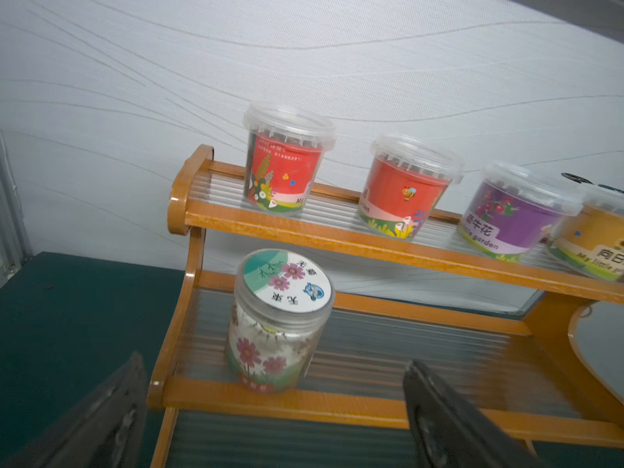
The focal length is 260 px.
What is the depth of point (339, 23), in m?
0.368
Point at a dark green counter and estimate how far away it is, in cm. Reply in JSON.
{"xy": [27, 344], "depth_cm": 35.8}
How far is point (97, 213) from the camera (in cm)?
48.8
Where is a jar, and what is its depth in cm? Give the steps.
Location: (277, 323)
Opposite edges: (231, 313), (322, 329)
Apparent size = sqrt((322 - 231)^2 + (329 - 313)^2) = 92 px
True size ≈ 7.3 cm
Depth = focal length * true size / apparent size = 260 * 7.3 / 92 = 20.6 cm
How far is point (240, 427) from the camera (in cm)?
33.0
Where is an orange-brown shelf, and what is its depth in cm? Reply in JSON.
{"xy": [311, 235], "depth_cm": 18.3}
